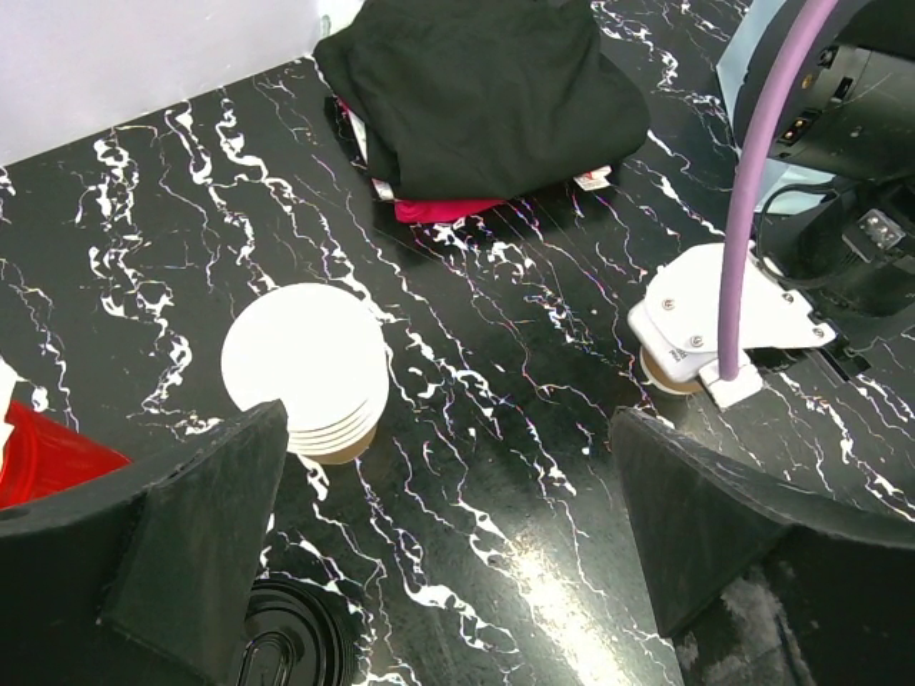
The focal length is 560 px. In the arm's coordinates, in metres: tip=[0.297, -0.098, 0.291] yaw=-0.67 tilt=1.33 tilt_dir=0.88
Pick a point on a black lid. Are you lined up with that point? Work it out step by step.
Black lid: at (293, 643)
Going straight down, the gripper lands at: (431, 549)
Gap right in the image ≈ -0.077 m
Gap up in the image ≈ -0.059 m
Image right, in the arm's axes = (cos(yaw), sin(yaw)) = (cos(-0.67), sin(-0.67)) = (0.784, -0.621)
Image up, in the arm's axes = (-sin(yaw), cos(yaw)) = (0.621, 0.784)
Move = gap right · image right + gap up · image up = -0.077 · (0.784, -0.621) + (-0.059) · (0.621, 0.784) = (-0.097, 0.002) m
New position = tip + move = (0.297, -0.098) + (-0.097, 0.002) = (0.200, -0.096) m
Length of the move = √((-0.097)² + 0.002²) = 0.097 m
Lined up (within 0.02 m)? 0.097 ≥ 0.02, so no
